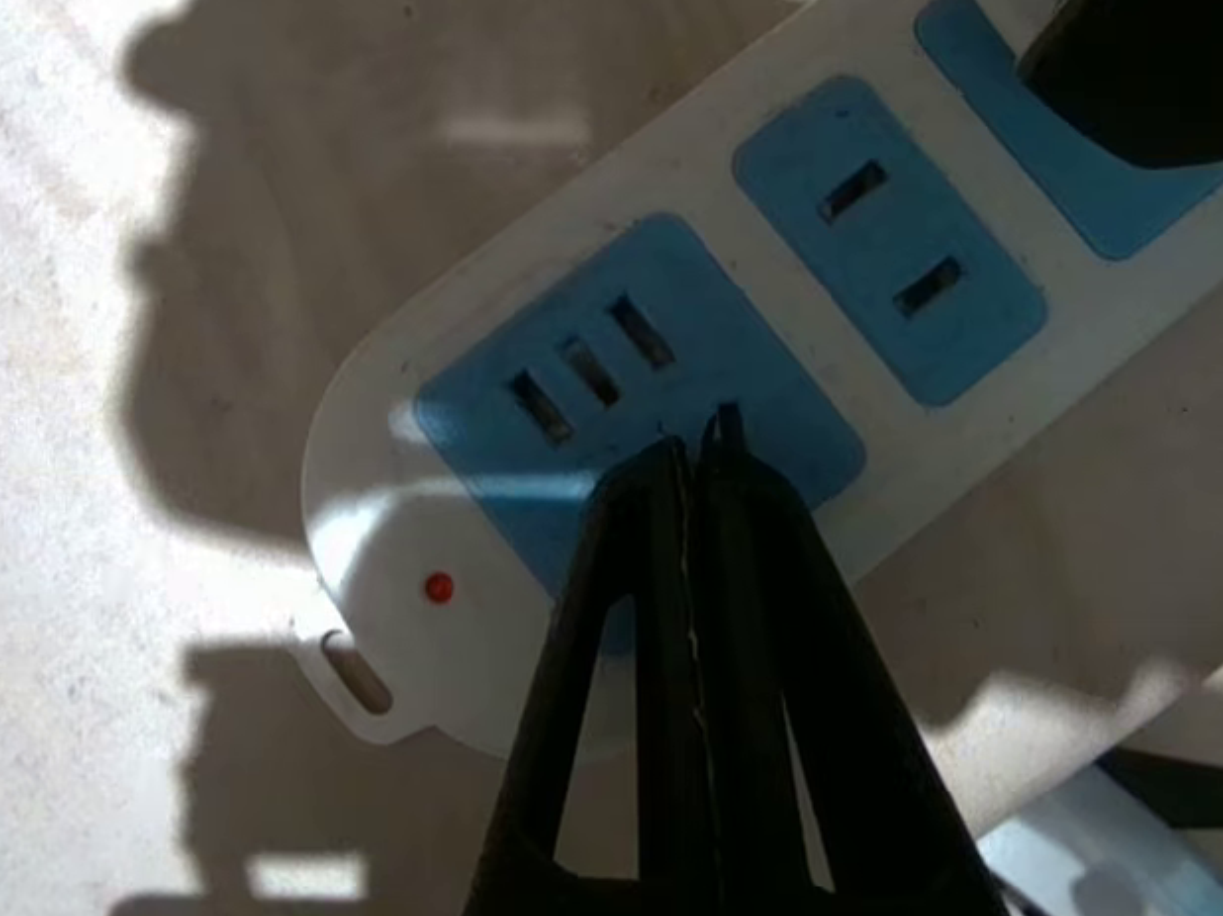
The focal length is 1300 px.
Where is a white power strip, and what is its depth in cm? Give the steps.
Location: (442, 606)
Opposite edges: (643, 129), (933, 518)
Size in pixels = sqrt((933 - 643)^2 + (518 - 129)^2) = 485 px
Actual size ≈ 5.6 cm
Depth = focal length * actual size / size in pixels = 1300 * 5.6 / 485 = 15.0 cm
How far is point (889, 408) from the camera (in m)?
0.146
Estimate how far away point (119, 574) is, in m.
0.164
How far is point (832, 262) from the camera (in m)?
0.146
